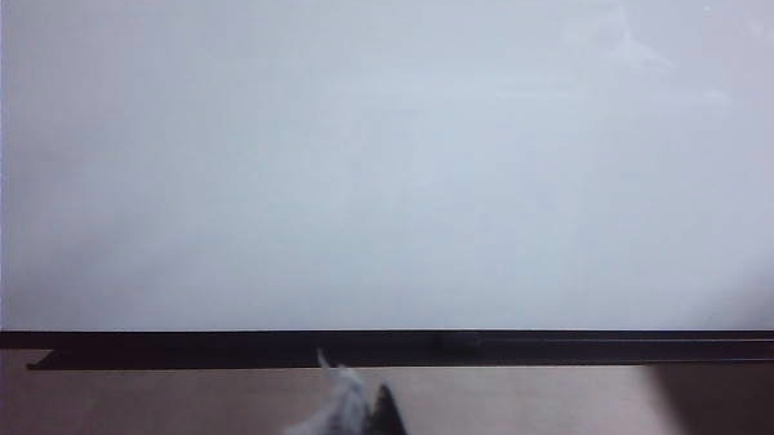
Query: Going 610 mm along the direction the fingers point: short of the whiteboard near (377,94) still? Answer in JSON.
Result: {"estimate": false}
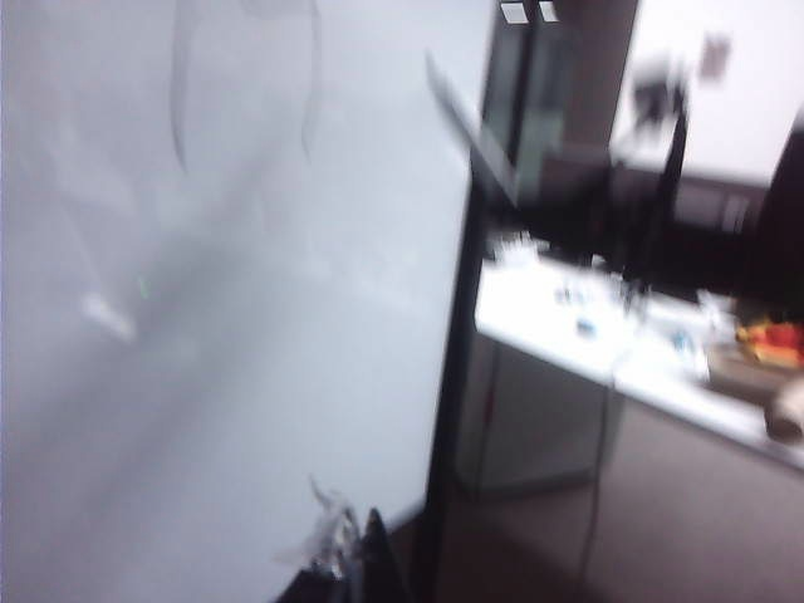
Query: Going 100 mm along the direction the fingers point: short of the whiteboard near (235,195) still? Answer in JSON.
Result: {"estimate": true}
